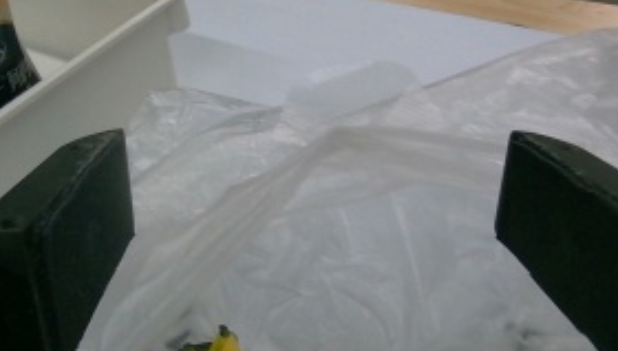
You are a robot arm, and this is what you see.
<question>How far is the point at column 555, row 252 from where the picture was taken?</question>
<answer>88 mm</answer>
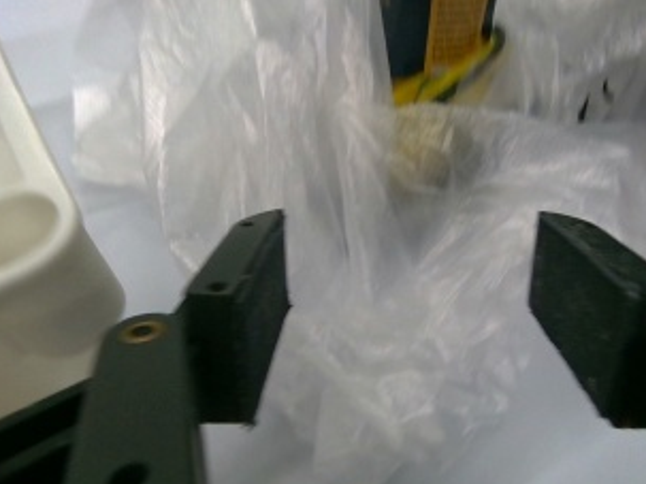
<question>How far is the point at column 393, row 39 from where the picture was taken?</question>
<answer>166 mm</answer>
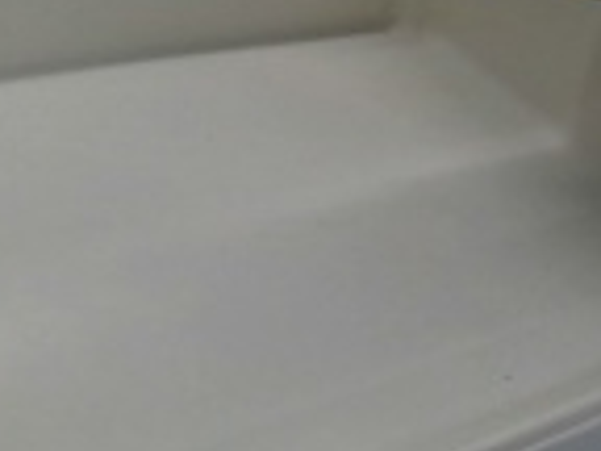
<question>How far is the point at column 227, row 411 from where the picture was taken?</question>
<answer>212 mm</answer>
